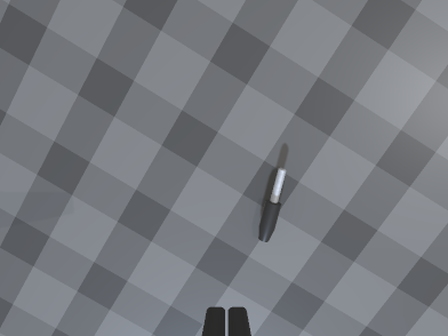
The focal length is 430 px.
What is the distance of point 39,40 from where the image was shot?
21.2 centimetres

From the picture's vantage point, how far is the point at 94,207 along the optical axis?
228 mm

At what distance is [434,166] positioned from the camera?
0.21m

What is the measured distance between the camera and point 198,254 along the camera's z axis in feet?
0.76

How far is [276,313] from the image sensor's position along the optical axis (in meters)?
0.23

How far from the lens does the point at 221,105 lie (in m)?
0.21

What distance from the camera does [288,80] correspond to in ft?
0.68
